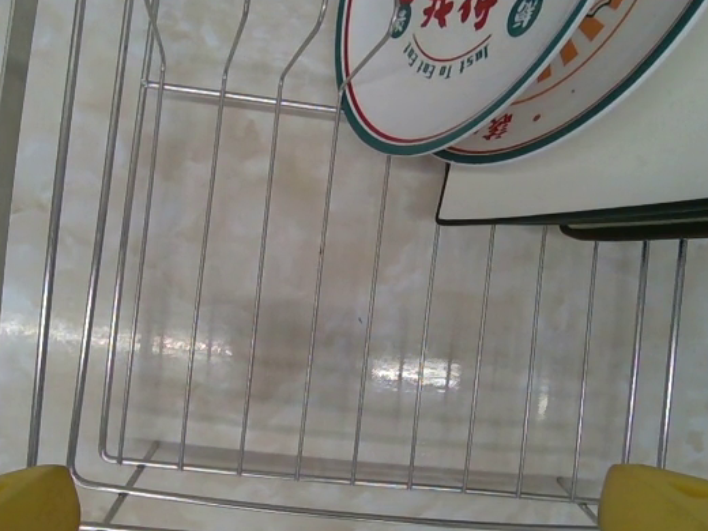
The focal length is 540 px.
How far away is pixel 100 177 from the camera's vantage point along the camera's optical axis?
0.962ft

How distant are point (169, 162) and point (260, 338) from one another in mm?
111

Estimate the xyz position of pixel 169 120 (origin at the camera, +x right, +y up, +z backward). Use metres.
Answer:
(-0.103, 0.081, -0.299)

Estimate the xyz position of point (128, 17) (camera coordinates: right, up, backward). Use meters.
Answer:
(-0.120, 0.132, -0.285)

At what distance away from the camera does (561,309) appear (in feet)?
1.043

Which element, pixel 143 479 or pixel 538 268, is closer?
pixel 143 479

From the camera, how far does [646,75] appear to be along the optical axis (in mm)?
176

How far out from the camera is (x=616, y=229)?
0.260m

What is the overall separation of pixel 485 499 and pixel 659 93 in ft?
0.749

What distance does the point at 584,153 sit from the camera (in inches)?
8.67

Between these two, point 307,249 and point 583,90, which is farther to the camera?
point 307,249

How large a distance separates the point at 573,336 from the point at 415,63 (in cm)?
18.1

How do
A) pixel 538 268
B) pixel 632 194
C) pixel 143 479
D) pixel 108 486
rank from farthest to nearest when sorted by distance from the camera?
pixel 538 268 > pixel 143 479 > pixel 108 486 > pixel 632 194

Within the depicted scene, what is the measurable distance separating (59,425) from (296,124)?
21.3 centimetres

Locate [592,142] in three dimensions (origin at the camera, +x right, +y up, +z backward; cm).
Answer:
(9.5, 4.9, -21.8)

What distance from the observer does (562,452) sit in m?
0.313

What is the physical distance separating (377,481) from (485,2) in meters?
0.245

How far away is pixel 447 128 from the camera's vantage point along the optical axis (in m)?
0.214

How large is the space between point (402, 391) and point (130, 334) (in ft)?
0.512

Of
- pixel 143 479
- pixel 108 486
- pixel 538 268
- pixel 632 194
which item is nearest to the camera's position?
pixel 632 194

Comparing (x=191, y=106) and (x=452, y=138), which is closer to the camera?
(x=452, y=138)

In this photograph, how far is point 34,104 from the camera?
0.291m

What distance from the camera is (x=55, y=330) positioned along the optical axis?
28.6cm
